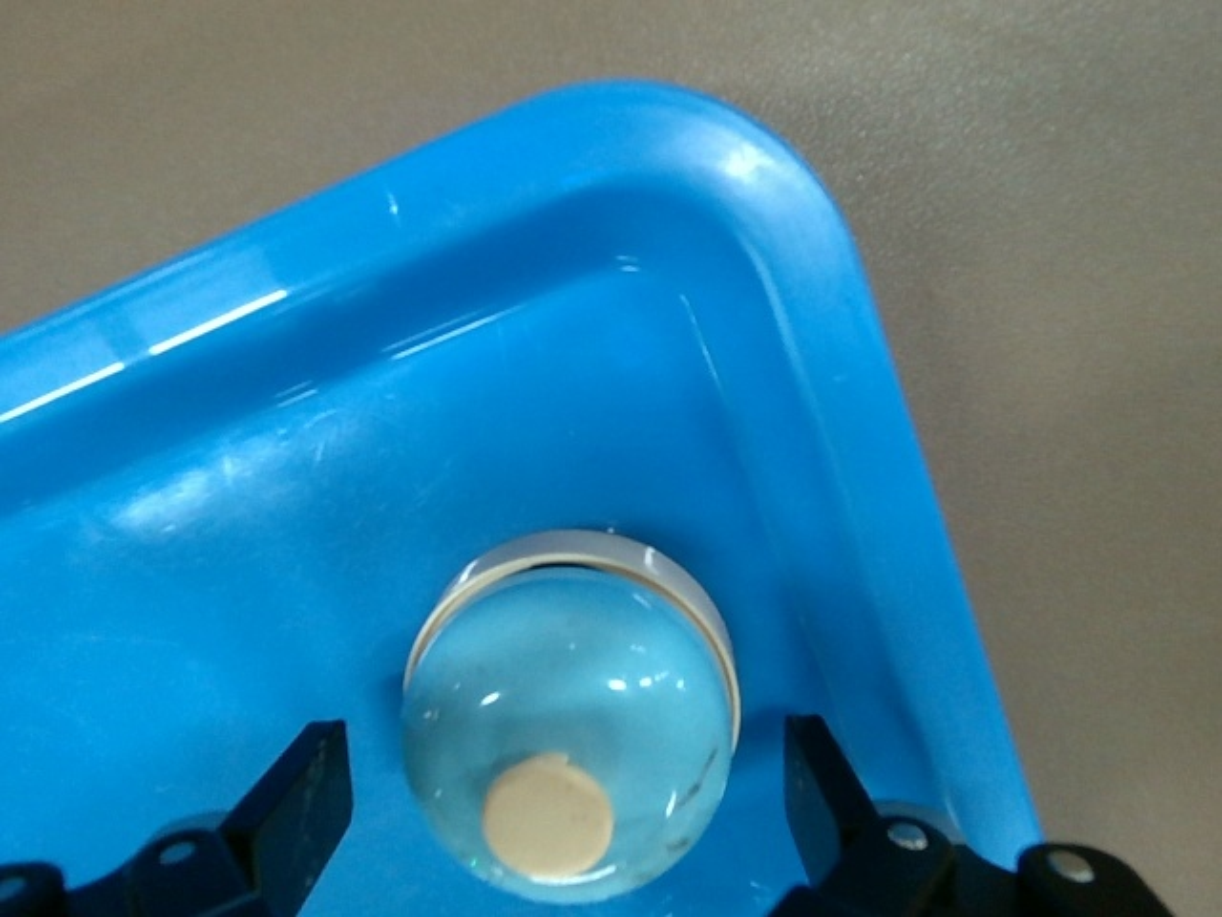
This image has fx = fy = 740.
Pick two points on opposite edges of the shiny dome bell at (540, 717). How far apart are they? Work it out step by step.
True size ≈ 5.8 cm
Edge pixels: (401, 717), (739, 717)
Size in pixels = 739 - 401 = 338 px
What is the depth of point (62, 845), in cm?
16.8
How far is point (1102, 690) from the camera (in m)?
0.15
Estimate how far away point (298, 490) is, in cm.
14.7
